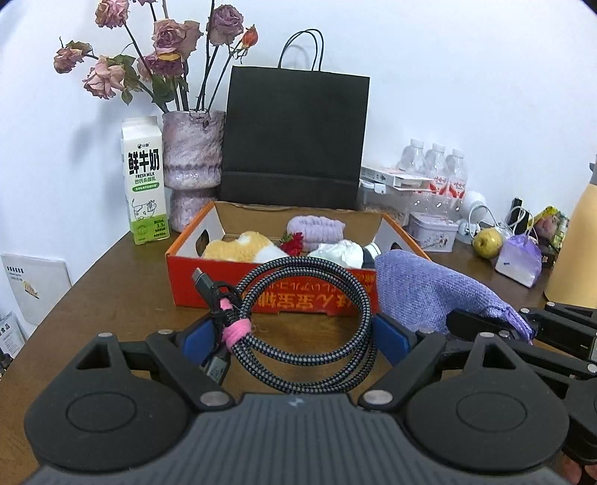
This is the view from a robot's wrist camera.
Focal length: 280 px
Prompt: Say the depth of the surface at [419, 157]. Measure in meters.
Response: 0.575 m from the camera.

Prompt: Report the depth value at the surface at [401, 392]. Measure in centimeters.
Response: Somewhere near 6.1 cm.

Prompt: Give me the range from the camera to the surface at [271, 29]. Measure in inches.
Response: Approximately 18.1 in.

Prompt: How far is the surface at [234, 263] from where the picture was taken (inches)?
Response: 11.5 in.

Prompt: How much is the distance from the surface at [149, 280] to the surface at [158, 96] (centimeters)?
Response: Estimated: 32.5 cm.

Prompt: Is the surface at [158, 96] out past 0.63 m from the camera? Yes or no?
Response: No

